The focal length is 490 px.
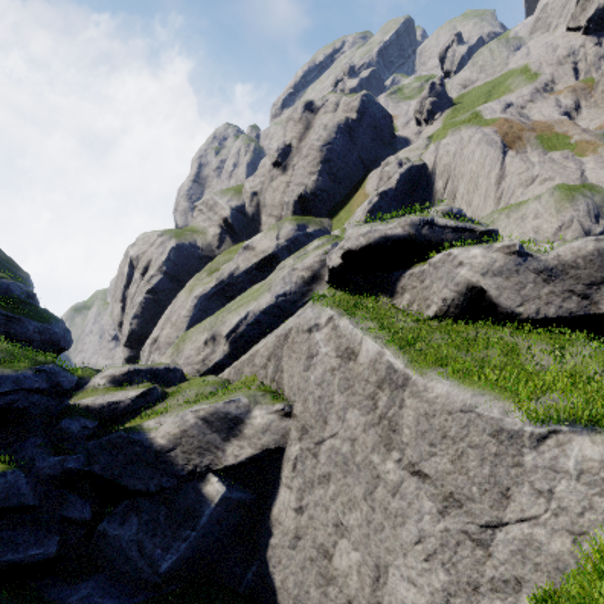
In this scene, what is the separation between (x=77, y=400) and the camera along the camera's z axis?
101ft

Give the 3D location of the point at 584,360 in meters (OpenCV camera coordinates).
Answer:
(12.11, 2.58, 20.26)

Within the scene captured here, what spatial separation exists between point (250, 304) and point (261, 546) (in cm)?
1943

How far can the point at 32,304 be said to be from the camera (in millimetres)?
37725

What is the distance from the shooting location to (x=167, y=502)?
27.9 m

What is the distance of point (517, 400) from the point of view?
15681 mm

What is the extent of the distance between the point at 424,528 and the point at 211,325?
90.2 feet

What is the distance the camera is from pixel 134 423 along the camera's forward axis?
99.8 feet

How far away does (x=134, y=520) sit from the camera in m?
27.9

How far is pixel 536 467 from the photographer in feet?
47.3

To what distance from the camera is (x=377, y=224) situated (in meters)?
28.1

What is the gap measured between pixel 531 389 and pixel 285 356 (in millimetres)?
14918

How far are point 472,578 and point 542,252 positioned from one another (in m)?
16.8

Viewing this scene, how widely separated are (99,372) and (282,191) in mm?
42926

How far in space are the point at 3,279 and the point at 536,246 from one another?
34710 millimetres

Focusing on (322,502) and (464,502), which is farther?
(322,502)

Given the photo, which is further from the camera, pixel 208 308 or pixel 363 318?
pixel 208 308

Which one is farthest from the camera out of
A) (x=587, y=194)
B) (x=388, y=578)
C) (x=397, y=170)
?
(x=397, y=170)

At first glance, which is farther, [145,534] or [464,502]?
[145,534]

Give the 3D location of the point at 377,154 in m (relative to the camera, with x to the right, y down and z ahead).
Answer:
(11.26, -21.03, 74.88)

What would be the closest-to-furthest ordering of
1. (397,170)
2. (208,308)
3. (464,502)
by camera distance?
(464,502) < (397,170) < (208,308)

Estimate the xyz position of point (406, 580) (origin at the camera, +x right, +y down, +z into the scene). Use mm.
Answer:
(4113, 10943, 17730)

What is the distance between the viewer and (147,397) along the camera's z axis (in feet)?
103
